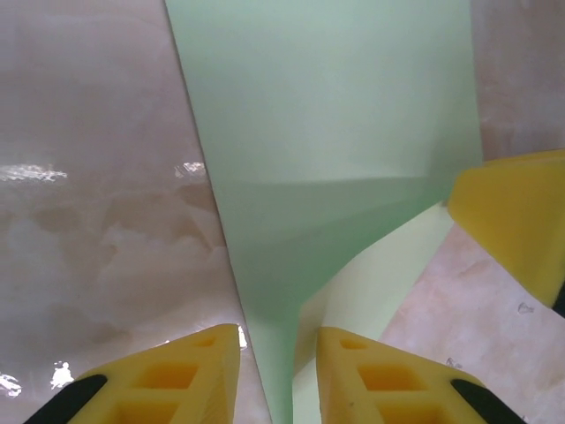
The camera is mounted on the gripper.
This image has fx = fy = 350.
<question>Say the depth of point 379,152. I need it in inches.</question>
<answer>5.0 inches</answer>
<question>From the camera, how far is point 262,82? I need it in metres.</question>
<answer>0.106 metres</answer>
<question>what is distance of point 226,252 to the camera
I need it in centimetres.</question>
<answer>11.0 centimetres</answer>
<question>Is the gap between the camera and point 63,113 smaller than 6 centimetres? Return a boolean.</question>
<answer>false</answer>
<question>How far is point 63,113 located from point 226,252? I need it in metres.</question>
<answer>0.058 metres</answer>
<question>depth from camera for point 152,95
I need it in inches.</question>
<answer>3.7 inches</answer>
